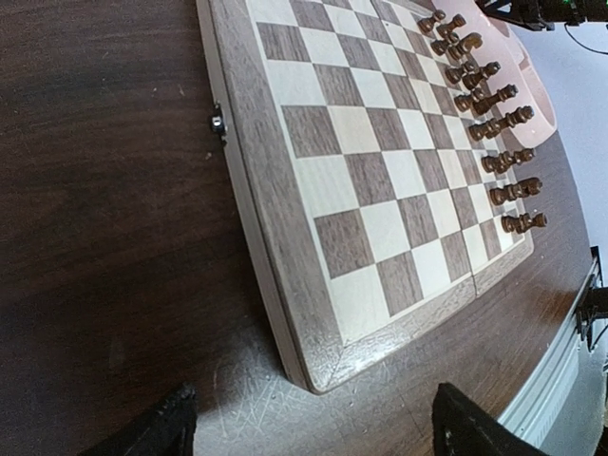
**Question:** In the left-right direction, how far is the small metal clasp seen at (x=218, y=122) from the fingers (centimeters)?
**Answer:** That's 5.2 centimeters to the left.

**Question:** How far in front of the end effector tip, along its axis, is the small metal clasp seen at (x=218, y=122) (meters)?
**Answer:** 0.104 meters more.

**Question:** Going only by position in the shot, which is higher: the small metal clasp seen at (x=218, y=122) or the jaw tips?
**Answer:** The small metal clasp seen at (x=218, y=122) is higher in the shot.

